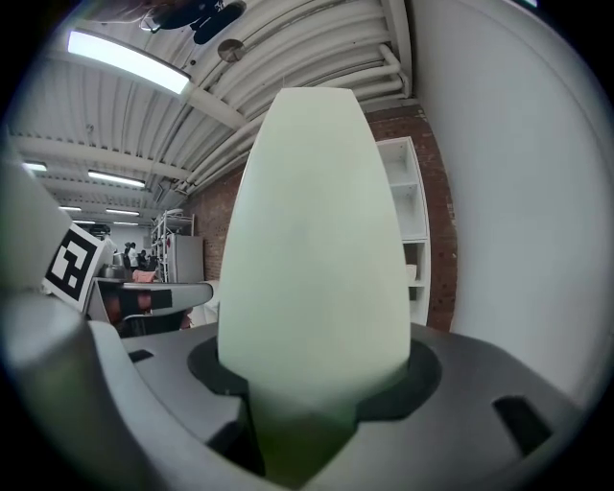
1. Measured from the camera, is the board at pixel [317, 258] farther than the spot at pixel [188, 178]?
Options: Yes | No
No
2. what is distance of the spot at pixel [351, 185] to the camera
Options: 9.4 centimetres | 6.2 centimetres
6.2 centimetres
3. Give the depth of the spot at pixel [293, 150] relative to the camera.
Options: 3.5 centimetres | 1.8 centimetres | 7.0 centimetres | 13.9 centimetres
7.0 centimetres
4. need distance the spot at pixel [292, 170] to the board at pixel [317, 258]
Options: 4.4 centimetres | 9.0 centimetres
4.4 centimetres
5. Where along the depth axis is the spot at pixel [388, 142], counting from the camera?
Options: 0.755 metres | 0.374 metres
0.755 metres
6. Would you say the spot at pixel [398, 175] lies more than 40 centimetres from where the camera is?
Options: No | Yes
Yes
